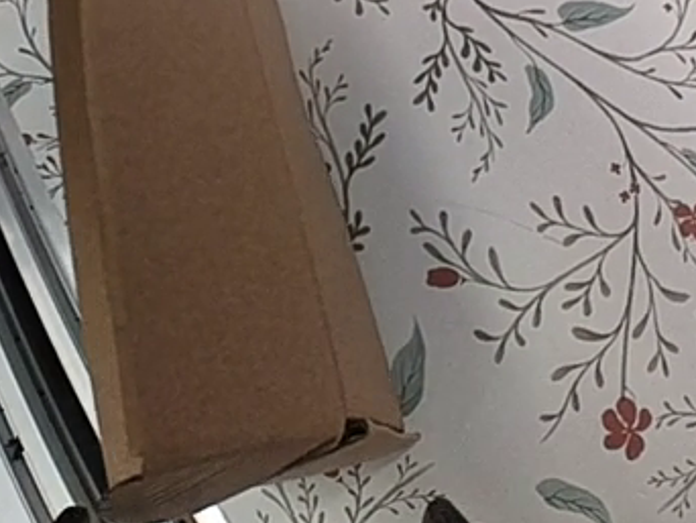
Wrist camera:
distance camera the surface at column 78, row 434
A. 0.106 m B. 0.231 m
B. 0.231 m
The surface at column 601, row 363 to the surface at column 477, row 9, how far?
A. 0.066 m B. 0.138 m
B. 0.138 m
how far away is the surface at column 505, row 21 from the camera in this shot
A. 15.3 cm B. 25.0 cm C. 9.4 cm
B. 25.0 cm
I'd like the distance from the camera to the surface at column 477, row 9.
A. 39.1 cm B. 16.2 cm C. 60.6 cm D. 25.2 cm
D. 25.2 cm
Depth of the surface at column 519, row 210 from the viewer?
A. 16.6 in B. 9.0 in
B. 9.0 in
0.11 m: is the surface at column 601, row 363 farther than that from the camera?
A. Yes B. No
A. Yes
